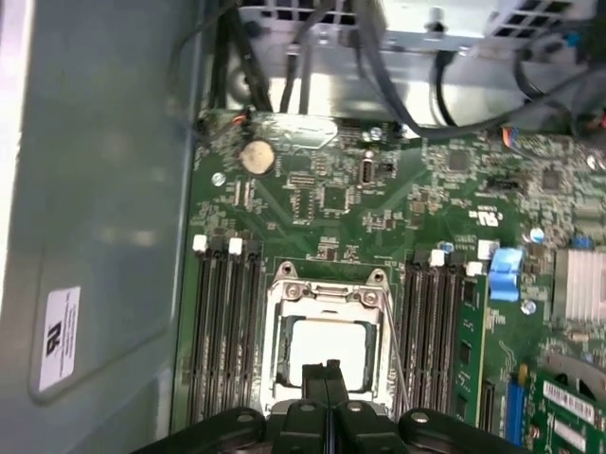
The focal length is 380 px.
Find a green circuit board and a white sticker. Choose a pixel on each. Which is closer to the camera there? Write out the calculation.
Green circuit board: pixel (352, 198), depth ≈ 23.0 cm
White sticker: pixel (62, 303), depth ≈ 11.8 cm
Comparison: 11.8 < 23.0
Answer: white sticker
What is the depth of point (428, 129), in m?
0.218
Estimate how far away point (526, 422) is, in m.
0.210
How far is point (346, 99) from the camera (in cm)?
24.6
